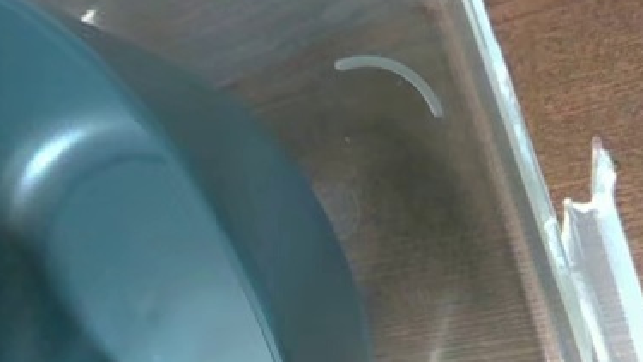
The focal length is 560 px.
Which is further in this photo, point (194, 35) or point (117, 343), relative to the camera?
point (194, 35)

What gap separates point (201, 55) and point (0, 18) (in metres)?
0.095

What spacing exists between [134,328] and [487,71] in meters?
0.127

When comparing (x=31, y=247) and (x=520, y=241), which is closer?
(x=31, y=247)

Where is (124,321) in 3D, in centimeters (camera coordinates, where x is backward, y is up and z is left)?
(-14.3, -3.7, 5.2)

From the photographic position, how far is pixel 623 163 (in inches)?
6.31

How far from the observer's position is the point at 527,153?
169mm

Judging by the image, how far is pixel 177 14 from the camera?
21.0 centimetres

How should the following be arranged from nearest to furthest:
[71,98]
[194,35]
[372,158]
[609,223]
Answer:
1. [71,98]
2. [609,223]
3. [372,158]
4. [194,35]

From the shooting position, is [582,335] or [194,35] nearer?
[582,335]

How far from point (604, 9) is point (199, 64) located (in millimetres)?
134

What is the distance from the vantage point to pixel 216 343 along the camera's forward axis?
135 millimetres

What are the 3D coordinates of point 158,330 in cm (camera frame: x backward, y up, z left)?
(-14.0, -3.8, 4.2)

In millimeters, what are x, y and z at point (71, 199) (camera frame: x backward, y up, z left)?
(-144, -5, 65)

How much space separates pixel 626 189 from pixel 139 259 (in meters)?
0.137

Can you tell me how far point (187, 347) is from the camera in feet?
0.453

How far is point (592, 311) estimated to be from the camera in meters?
0.163

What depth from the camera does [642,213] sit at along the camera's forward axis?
0.159m

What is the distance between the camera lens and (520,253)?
0.556 ft

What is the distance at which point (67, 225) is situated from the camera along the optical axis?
14.5cm

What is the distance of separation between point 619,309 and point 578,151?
0.156ft

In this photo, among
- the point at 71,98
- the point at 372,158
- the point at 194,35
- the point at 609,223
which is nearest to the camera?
the point at 71,98

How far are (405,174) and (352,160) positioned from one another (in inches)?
0.73
